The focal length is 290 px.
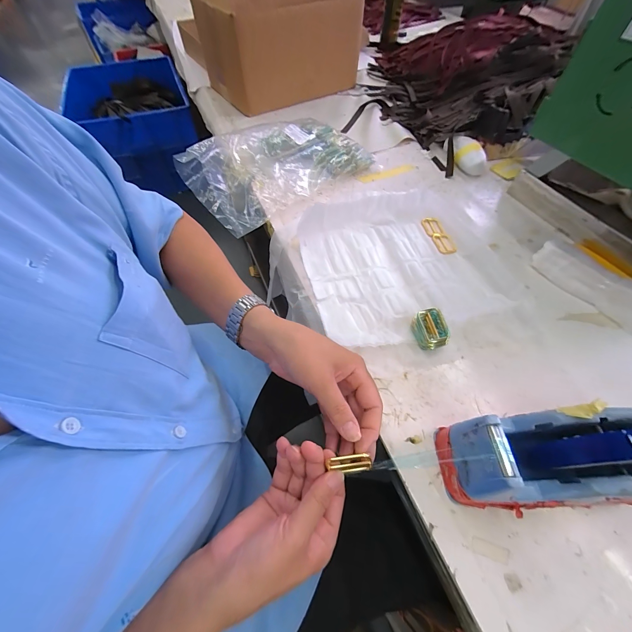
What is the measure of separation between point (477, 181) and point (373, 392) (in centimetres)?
55.2

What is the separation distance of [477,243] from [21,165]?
56.1cm

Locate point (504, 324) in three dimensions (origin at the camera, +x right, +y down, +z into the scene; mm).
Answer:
(261, 12, 394)

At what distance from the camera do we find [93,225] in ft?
0.736

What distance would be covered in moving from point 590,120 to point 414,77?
779 millimetres

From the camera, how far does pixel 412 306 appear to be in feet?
1.343

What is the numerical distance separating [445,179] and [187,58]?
1.130m

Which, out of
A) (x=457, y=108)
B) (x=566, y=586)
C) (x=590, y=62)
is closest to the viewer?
(x=566, y=586)

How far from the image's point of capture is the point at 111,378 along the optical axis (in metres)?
0.205

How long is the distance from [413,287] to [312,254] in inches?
6.64

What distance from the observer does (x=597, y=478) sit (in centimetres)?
23.2

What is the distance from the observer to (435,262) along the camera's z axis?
0.465m

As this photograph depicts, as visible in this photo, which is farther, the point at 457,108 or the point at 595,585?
the point at 457,108

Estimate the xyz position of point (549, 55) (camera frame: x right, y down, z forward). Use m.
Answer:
(0.584, -0.651, 0.714)

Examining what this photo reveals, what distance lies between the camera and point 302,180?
0.560 m

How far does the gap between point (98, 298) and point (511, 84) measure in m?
0.968

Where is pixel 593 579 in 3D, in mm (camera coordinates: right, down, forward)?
(249, 236, 256)

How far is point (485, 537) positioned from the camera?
27.4 cm

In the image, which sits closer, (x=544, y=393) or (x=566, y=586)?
(x=566, y=586)

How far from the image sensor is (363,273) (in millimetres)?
451

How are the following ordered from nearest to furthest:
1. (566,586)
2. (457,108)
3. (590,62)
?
1. (566,586)
2. (590,62)
3. (457,108)

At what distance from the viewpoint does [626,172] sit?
0.317 meters

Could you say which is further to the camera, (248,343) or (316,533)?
(248,343)
